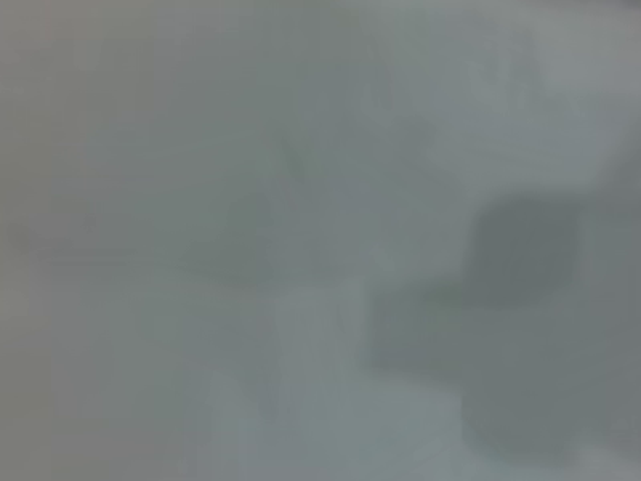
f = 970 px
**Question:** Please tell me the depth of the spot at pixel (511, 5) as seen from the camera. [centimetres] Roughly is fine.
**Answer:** Roughly 20 cm.

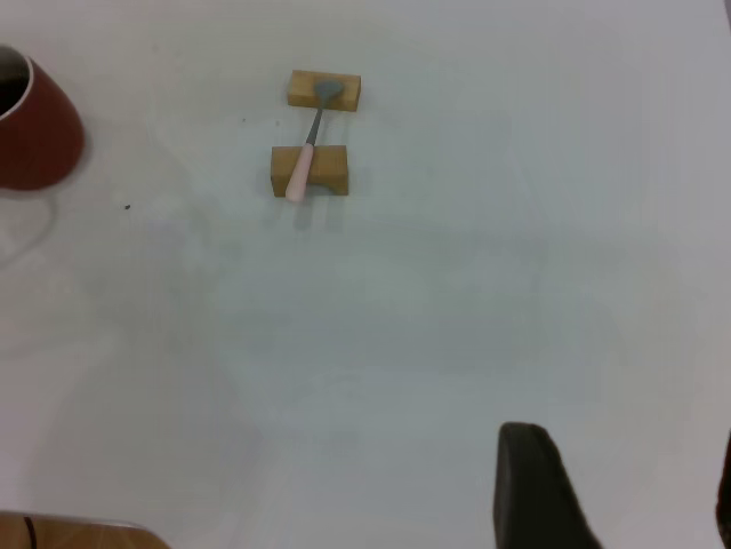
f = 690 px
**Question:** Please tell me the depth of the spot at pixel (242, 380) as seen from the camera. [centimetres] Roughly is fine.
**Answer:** Roughly 50 cm.

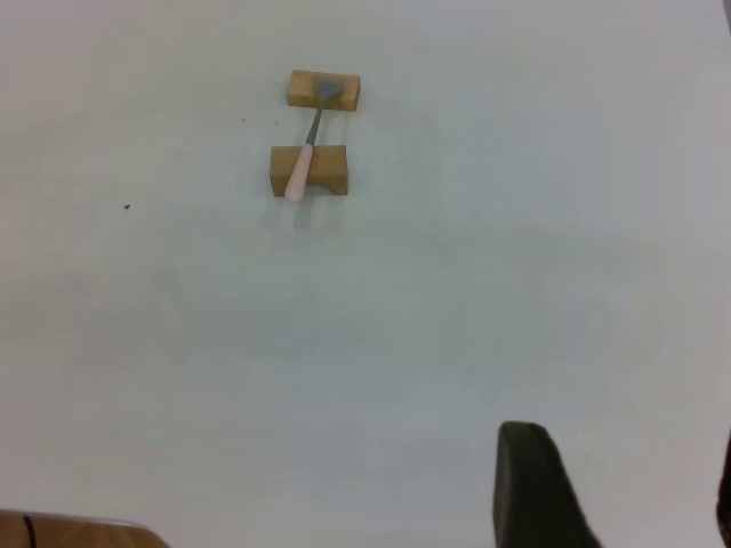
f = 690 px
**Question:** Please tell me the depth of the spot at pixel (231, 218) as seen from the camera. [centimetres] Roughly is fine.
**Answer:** Roughly 57 cm.

